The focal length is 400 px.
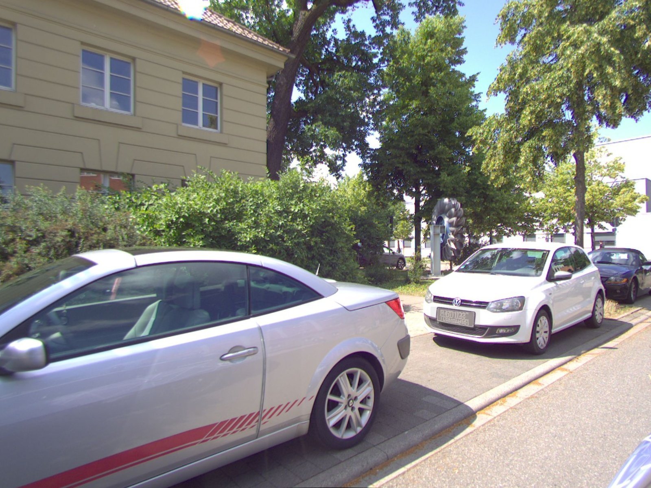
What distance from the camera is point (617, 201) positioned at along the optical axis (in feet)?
79.5

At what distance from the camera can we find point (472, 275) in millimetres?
5825

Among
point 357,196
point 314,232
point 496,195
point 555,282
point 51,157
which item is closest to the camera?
point 555,282

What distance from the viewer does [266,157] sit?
14.0 meters

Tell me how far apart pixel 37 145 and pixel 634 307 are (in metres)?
14.2

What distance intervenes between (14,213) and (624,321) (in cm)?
1037

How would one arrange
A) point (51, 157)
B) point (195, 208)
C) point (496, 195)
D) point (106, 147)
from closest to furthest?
1. point (195, 208)
2. point (51, 157)
3. point (106, 147)
4. point (496, 195)

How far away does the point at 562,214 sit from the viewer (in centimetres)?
2527

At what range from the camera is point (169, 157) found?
1182 centimetres

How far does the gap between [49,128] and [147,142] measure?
2.27 meters

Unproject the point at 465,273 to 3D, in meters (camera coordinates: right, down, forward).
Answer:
(2.15, 0.43, 6.15)

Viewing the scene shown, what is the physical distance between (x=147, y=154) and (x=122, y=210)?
4.40 meters

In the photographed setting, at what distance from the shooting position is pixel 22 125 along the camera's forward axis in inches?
378

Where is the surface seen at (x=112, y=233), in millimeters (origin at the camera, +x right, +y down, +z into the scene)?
(-3075, -145, 5917)

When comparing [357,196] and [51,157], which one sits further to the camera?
[357,196]

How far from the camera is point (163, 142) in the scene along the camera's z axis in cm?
1173

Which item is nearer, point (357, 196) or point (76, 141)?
point (76, 141)

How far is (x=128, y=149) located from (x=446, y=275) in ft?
30.2

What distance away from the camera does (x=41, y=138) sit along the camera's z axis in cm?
984

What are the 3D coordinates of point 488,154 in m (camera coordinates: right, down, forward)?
(4.21, -2.22, 10.28)

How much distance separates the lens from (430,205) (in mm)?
18896

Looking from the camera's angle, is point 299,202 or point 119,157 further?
point 119,157

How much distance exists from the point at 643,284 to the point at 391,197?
51.0ft
